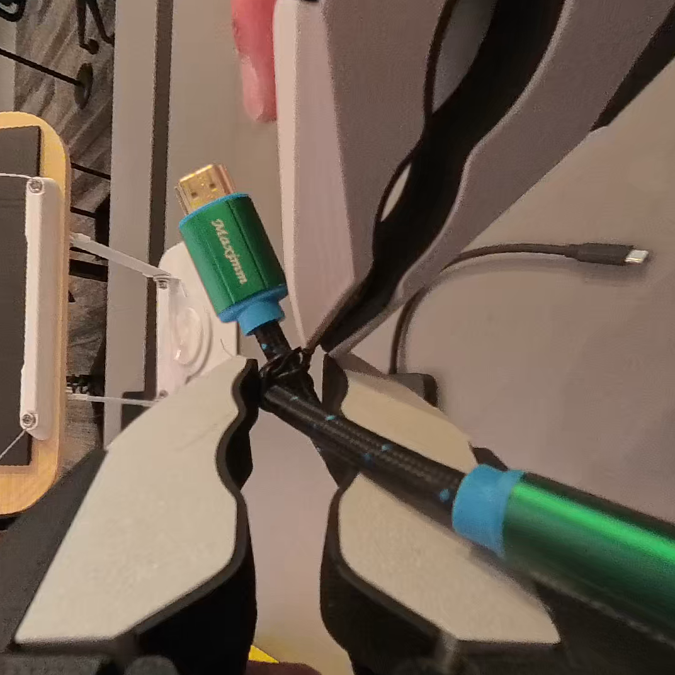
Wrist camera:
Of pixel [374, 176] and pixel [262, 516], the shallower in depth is pixel [374, 176].
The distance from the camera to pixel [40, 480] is 0.38 metres.
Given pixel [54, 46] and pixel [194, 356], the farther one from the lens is pixel [54, 46].
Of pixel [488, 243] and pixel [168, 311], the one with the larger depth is pixel [168, 311].
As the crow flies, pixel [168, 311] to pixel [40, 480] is 0.25 metres.
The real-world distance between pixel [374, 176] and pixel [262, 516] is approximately 0.40 metres.
